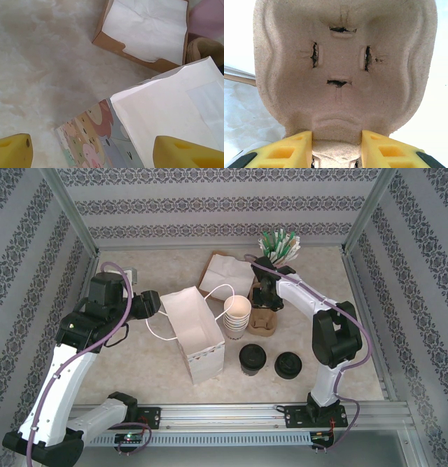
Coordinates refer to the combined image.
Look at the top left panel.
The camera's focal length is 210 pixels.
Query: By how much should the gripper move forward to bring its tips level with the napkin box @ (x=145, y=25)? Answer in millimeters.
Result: 412
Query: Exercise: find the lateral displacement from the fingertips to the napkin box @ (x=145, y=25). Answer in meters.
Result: right by 0.122
